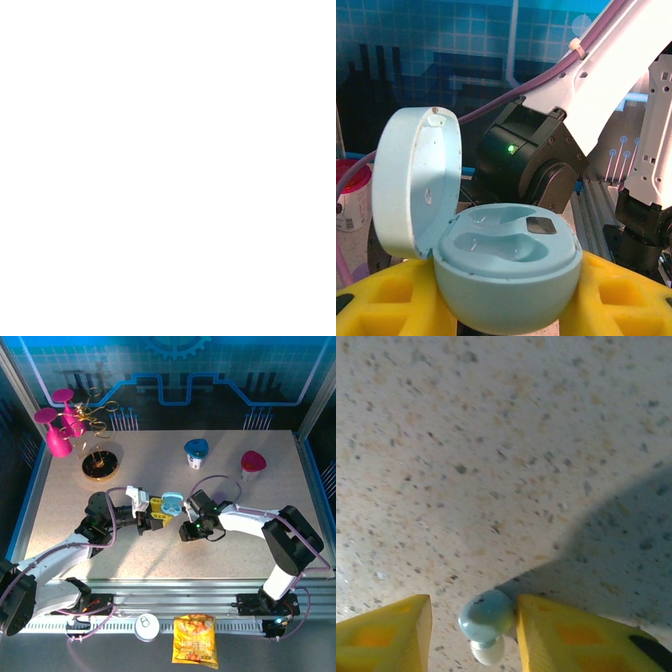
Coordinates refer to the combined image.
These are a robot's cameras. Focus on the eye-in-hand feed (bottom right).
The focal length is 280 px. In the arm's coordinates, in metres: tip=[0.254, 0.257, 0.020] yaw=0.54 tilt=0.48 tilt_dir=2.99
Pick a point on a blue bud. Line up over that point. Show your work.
Blue bud: at (485, 614)
Where the gripper would land: (473, 608)
Error right in the image ≈ 0.005 m
Error up in the image ≈ -0.002 m
Image right, in the arm's axes = (cos(yaw), sin(yaw)) = (cos(0.54), sin(0.54)) = (0.858, 0.514)
Image up, in the arm's axes = (-sin(yaw), cos(yaw)) = (-0.514, 0.858)
Move = error right × image right + error up × image up = 0.005 × (0.858, 0.514) + (-0.002) × (-0.514, 0.858) = (0.005, 0.001) m
Goal = tip + move = (0.254, 0.257) + (0.005, 0.001) = (0.259, 0.258) m
Distance to move = √(0.005² + 0.001²) = 0.005 m
Lined up already (within 0.02 m)? 0.005 < 0.02, so yes
